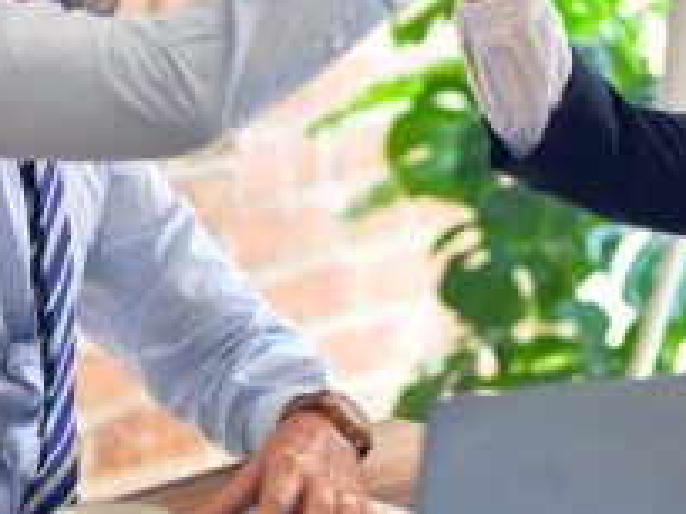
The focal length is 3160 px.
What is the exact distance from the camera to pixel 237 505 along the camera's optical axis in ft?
6.97

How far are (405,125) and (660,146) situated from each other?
106 cm

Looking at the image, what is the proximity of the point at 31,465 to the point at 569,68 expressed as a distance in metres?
0.53

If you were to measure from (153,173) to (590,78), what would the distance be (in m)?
0.36

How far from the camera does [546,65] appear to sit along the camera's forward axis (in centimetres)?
246

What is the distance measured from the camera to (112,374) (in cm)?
355

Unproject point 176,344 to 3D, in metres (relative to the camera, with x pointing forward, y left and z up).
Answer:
(2.49, 0.13, -0.07)

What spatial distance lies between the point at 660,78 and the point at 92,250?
1135mm

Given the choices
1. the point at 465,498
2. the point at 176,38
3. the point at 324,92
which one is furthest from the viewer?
the point at 324,92

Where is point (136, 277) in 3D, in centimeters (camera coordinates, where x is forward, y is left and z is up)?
(249, 16, -2)

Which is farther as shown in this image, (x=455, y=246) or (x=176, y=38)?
(x=455, y=246)

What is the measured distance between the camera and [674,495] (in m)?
1.81

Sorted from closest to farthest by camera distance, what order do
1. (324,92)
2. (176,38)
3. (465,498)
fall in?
(465,498)
(176,38)
(324,92)

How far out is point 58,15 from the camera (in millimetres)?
2160

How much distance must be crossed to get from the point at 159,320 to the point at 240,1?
1.42 ft

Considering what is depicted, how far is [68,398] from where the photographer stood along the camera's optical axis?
7.81 feet

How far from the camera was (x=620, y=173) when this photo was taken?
8.41 ft

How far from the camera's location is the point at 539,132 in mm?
2505

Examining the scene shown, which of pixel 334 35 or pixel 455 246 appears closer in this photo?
pixel 334 35

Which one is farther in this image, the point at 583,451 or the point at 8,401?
the point at 8,401

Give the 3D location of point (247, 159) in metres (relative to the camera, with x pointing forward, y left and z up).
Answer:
(3.68, 0.11, 0.11)

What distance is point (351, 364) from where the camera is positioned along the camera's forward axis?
13.1 ft

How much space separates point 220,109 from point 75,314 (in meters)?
0.39
